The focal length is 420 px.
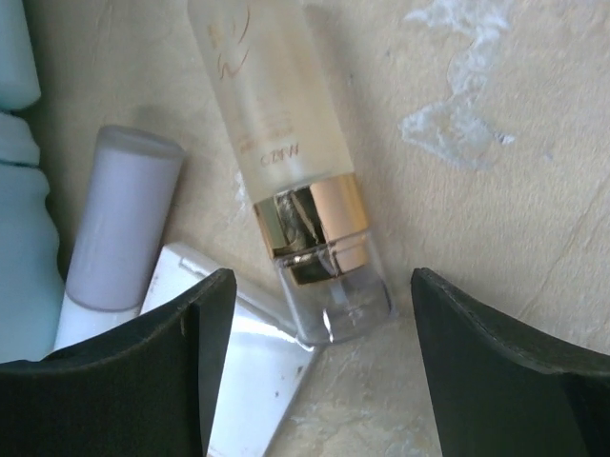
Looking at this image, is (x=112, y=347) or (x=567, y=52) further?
(x=567, y=52)

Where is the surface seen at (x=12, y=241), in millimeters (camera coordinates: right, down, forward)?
(-115, 5, 169)

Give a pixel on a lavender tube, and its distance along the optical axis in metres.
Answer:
[123,229], 0.164 metres

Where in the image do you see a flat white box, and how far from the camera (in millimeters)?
[246, 367], 168 millimeters

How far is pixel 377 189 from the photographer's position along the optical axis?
15.1 cm

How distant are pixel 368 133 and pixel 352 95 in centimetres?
1.5

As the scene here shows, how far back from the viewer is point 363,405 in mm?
164

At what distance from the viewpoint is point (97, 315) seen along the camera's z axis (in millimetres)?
173

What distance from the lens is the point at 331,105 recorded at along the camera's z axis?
0.14 metres

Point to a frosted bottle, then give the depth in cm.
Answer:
(294,143), 13.2 cm

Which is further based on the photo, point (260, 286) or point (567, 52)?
point (260, 286)

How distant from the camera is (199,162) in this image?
0.576 feet

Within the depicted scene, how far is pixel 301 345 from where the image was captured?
0.16 m

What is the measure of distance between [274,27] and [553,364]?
121mm

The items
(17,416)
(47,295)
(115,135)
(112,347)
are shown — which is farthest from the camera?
(47,295)

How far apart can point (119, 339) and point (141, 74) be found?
0.434 ft

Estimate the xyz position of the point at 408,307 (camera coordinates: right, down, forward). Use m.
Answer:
(0.039, 0.029, 0.152)

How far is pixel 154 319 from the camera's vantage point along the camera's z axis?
98mm

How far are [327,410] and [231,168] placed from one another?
0.353 ft

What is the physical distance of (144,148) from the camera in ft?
0.52
